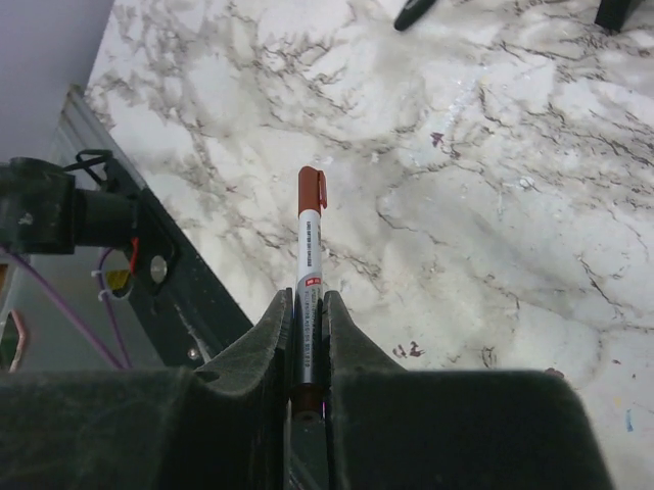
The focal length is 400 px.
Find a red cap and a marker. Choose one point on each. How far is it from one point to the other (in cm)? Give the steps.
Red cap: at (312, 179), depth ≈ 20.4 cm
Marker: at (308, 388), depth ≈ 11.3 cm
Difference in the image plane ≈ 7.5 cm
Depth difference = 20.4 - 11.3 = 9.1 cm
Distance = sqrt(difference in the image plane^2 + depth difference^2) = sqrt(7.5^2 + 9.1^2) = 11.8 cm
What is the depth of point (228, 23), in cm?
38.2
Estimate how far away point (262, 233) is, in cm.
34.5
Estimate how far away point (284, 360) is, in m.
0.092
